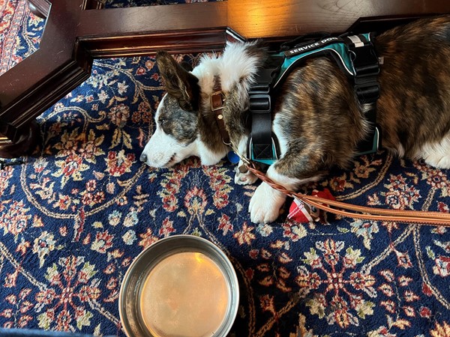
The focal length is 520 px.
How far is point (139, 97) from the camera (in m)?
1.15
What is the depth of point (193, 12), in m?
1.05
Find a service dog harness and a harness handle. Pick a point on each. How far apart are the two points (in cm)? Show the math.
Service dog harness: at (291, 58), depth ≈ 87.5 cm
Harness handle: at (304, 40), depth ≈ 95.3 cm
Offset in the image plane ≈ 6.0 cm
Depth offset = 95.3 − 87.5 = 7.8 cm
Total distance = √(offset in the image plane² + depth offset²) = √(6.0² + 7.8²) = 9.8 cm
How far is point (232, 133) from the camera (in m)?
0.92
